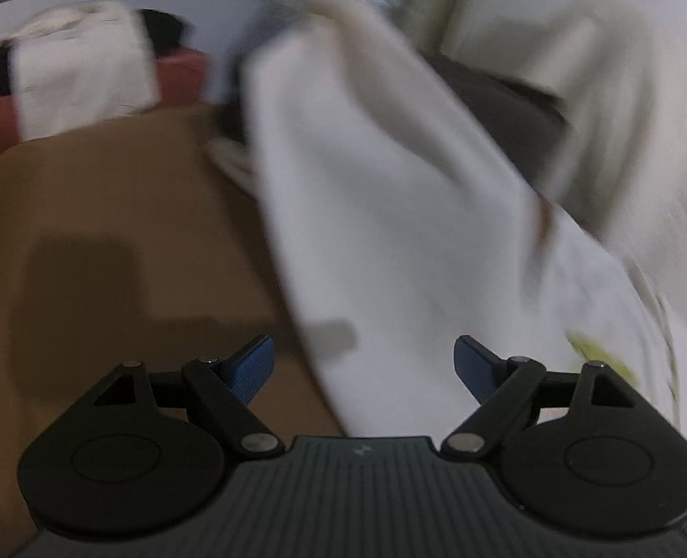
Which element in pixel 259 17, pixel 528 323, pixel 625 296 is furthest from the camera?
pixel 259 17

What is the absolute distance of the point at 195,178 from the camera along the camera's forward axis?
29.6 cm

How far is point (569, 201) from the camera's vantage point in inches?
27.50

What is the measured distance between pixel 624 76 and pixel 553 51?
0.195 meters

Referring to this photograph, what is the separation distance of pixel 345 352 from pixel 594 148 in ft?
2.509

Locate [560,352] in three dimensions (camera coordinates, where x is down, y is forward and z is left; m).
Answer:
(0.072, 0.289, -0.208)

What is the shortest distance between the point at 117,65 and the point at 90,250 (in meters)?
0.321

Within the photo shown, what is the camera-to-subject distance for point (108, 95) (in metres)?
0.351

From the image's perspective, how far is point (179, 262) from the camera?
22.6 centimetres

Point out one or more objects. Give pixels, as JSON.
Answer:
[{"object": "blurred white shirt", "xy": [380, 203]}]

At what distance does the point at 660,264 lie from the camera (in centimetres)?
57.5

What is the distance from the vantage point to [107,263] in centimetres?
20.3

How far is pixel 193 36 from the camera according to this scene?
64.6 cm

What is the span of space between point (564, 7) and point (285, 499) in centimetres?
121.8

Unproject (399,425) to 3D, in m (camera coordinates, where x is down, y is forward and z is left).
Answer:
(0.091, 0.204, -0.034)

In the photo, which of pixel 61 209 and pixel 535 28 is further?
pixel 535 28

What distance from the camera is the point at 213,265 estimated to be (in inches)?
9.33

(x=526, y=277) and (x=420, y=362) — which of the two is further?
(x=526, y=277)
